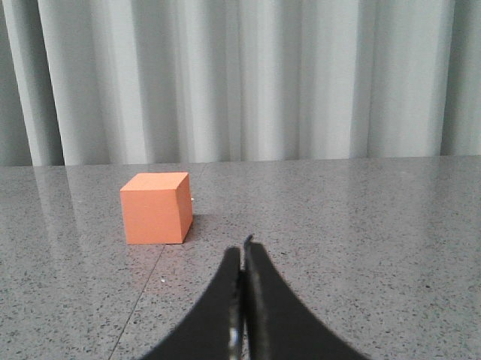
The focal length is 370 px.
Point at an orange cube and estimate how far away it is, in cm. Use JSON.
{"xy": [155, 199], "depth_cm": 38.2}
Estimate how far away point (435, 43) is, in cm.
64.0
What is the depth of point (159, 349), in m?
0.065
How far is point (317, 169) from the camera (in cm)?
63.9
